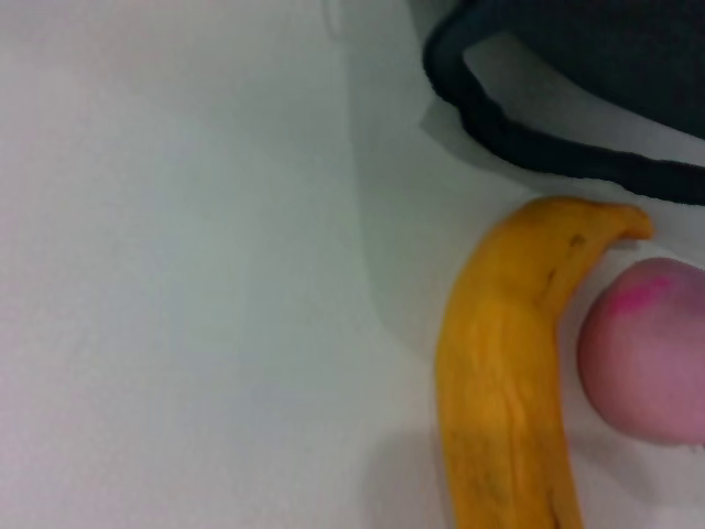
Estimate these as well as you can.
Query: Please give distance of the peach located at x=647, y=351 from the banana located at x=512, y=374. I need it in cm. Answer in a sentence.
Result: The straight-line distance between the peach located at x=647, y=351 and the banana located at x=512, y=374 is 4.8 centimetres.
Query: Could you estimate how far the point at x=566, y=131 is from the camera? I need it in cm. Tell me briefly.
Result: The point at x=566, y=131 sits 28.1 centimetres from the camera.
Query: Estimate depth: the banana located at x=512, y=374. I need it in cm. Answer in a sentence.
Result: The z-distance from the camera to the banana located at x=512, y=374 is 20.7 centimetres.
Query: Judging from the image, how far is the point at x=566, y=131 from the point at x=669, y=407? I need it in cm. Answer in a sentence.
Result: The actual distance between the point at x=566, y=131 and the point at x=669, y=407 is close to 12.0 centimetres.
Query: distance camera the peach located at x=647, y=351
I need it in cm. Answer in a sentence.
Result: The peach located at x=647, y=351 has a depth from the camera of 21.9 centimetres.
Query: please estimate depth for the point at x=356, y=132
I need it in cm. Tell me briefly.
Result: The point at x=356, y=132 sits 26.4 centimetres from the camera.
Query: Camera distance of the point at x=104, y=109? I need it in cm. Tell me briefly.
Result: The depth of the point at x=104, y=109 is 23.7 centimetres.
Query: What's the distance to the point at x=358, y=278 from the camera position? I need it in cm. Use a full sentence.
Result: The distance from the camera to the point at x=358, y=278 comes out to 24.9 centimetres.
